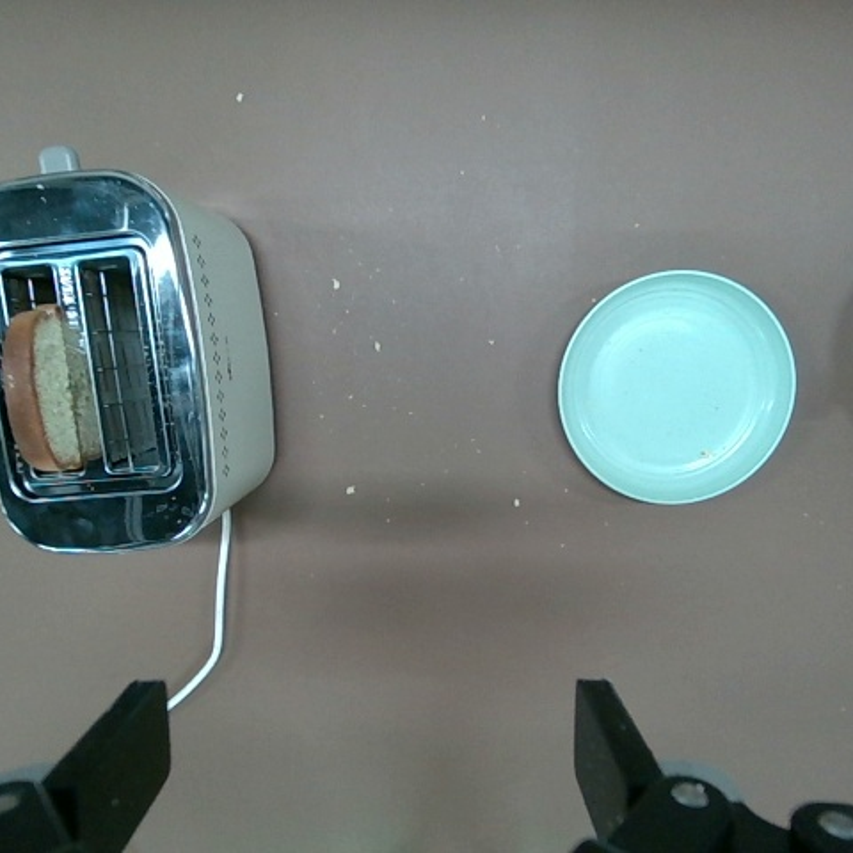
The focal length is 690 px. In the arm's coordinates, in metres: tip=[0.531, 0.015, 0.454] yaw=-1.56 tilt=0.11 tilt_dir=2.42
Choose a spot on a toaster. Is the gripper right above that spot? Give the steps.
Toaster: at (150, 276)
Going straight down, the gripper lands at: (445, 416)
Offset right in the image ~ -0.179 m
Offset up in the image ~ 0.116 m
Image right, in the arm's axes = (cos(yaw), sin(yaw)) = (cos(-1.56), sin(-1.56)) = (0.011, -1.000)
Image up, in the arm's axes = (-sin(yaw), cos(yaw)) = (1.000, 0.011)
Move = offset right * image right + offset up * image up = -0.179 * (0.011, -1.000) + 0.116 * (1.000, 0.011) = (0.114, 0.180) m
New position = tip + move = (0.531, 0.015) + (0.114, 0.180) = (0.645, 0.195) m
Distance to move = sqrt(0.114**2 + 0.180**2) = 0.213 m
Lined up (within 0.02 m)? 0.213 >= 0.02, so no
